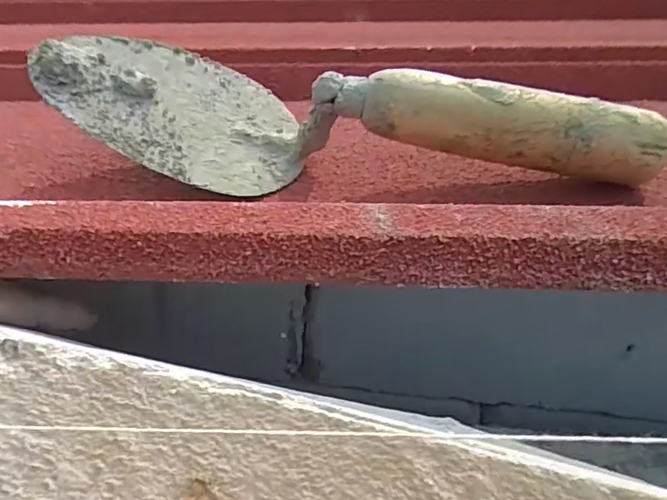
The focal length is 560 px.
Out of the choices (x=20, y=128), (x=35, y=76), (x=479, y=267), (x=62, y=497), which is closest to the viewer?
(x=62, y=497)

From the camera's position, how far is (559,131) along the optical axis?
24.4cm

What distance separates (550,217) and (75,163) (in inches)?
8.92

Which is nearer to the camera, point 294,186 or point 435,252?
point 435,252

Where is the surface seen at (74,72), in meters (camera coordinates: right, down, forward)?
(-0.119, -0.081, 0.246)

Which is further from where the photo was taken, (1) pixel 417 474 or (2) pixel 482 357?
(2) pixel 482 357

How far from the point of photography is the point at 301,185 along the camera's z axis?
0.270 meters

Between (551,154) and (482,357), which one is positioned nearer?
(551,154)

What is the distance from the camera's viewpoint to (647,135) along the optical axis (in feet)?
0.812

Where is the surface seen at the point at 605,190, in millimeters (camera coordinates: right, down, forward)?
(126, -28, 268)

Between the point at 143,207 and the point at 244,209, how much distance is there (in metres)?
0.035

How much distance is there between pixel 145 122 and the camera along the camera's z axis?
0.255 metres

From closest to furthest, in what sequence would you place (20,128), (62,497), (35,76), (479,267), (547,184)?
(62,497), (479,267), (35,76), (547,184), (20,128)

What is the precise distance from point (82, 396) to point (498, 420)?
0.796ft

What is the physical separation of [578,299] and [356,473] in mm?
240

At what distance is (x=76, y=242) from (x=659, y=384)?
33.7 cm

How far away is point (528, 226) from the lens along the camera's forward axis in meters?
0.182

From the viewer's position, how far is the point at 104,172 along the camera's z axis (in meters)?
0.274

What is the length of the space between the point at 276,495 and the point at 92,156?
0.211 metres

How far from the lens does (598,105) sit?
25.0cm

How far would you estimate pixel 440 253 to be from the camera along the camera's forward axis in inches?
6.93

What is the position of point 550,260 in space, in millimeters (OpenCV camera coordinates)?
(66, 3, 176)

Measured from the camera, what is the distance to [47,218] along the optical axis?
0.581 feet
